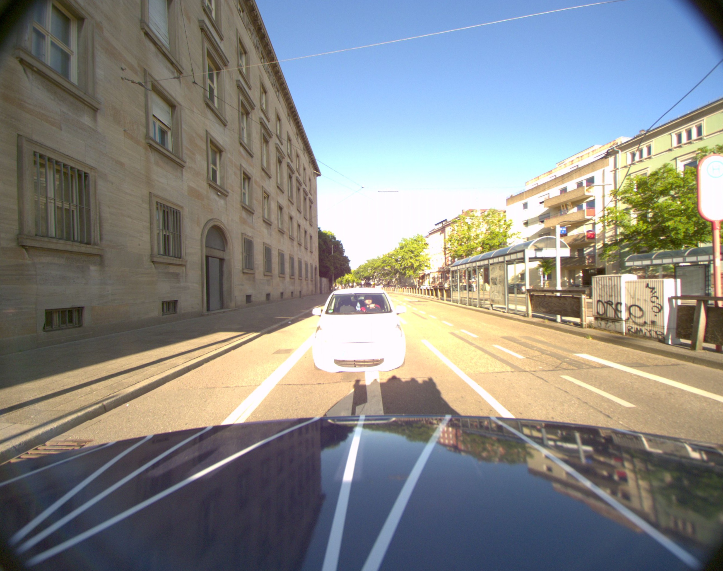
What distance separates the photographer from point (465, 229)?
41204 mm

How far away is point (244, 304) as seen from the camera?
15.6 metres

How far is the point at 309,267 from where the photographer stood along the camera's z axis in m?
34.3

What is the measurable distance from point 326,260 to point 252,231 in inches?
1371

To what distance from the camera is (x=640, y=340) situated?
18.5 ft

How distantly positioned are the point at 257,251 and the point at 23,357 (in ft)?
42.7

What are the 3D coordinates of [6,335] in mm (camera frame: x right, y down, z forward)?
(-7409, 978, 5284)

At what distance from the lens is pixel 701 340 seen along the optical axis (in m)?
4.62

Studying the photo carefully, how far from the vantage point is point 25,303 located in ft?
18.3

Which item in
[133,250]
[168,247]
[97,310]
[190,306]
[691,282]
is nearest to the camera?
[97,310]

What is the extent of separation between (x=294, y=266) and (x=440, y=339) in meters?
21.6

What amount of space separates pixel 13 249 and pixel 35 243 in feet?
2.08

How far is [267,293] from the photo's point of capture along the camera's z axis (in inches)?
763

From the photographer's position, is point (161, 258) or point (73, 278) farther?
point (161, 258)

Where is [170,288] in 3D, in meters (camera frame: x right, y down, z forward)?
(-7.39, 0.00, 9.76)

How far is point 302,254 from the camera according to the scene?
30480 millimetres

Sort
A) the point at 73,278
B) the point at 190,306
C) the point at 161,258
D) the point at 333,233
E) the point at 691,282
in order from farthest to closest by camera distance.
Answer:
1. the point at 333,233
2. the point at 691,282
3. the point at 190,306
4. the point at 161,258
5. the point at 73,278

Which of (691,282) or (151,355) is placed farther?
(691,282)

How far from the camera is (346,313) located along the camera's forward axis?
611 cm

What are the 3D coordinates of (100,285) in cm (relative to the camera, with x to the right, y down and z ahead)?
(-741, -9, 716)

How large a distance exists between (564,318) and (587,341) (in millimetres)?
1497

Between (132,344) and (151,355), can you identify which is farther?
(132,344)

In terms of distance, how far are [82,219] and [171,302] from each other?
3.84 metres
